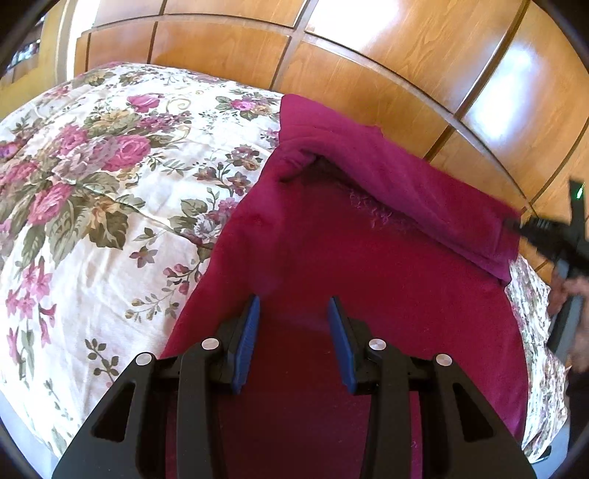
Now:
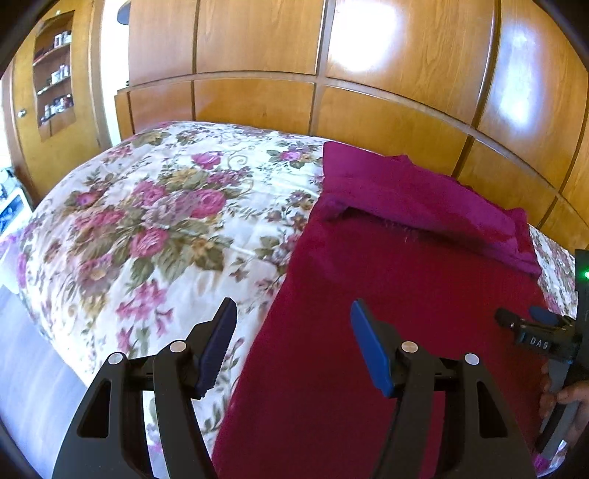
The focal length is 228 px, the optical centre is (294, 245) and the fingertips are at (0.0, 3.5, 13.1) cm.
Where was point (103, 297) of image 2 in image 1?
out of view
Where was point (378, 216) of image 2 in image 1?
[348, 179]
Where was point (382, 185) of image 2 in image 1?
[355, 144]
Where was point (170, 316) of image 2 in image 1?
[54, 316]
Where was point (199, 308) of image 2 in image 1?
[86, 306]
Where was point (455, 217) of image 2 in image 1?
[434, 198]
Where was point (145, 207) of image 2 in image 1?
[59, 157]
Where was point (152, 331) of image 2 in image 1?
[36, 336]
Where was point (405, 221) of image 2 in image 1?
[378, 193]
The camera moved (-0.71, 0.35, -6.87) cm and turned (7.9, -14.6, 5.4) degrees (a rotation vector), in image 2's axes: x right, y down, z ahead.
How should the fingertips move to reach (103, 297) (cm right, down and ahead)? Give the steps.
Same point in image 1: out of view, so can't triangulate
Estimated depth ≈ 15.4 cm
Right of the camera ≈ -18.1 cm
Down from the camera ≈ 4.9 cm
Offset = (right, down, depth) - fingertips = (-18.1, 4.9, 15.4) - (0.0, 3.5, 13.1) = (-18.1, 1.4, 2.3) cm
Between the fingers? no
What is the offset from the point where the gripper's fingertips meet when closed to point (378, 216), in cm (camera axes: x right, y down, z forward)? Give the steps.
Same point in image 1: (348, 179)
Lens distortion: too large to triangulate
Estimated depth ≈ 25.8 cm
Right of the camera ≈ 10.0 cm
Down from the camera ≈ -3.5 cm
Offset = (right, down, depth) - fingertips = (10.0, -3.5, 25.8) - (0.0, 3.5, 13.1) = (10.0, -7.0, 12.7) cm
Between the fingers? no
